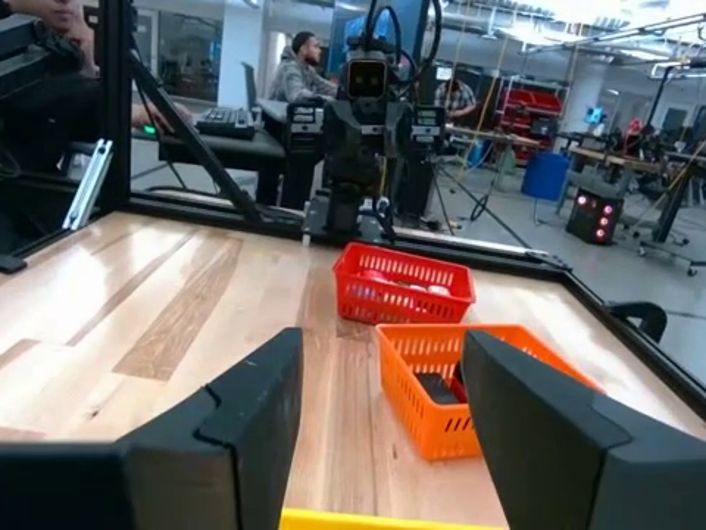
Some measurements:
### What is the distance that the fingertips are from the red basket at 375,302? Use cm. A rough figure will do.
41 centimetres

### How far does the camera sit from the orange basket at 421,348? Use cm. A rough figure will do.
42 centimetres

### Determine the left-right offset of the orange basket at 421,348 from the fingertips. Use cm. A rough figure will do.
Right: 6 centimetres

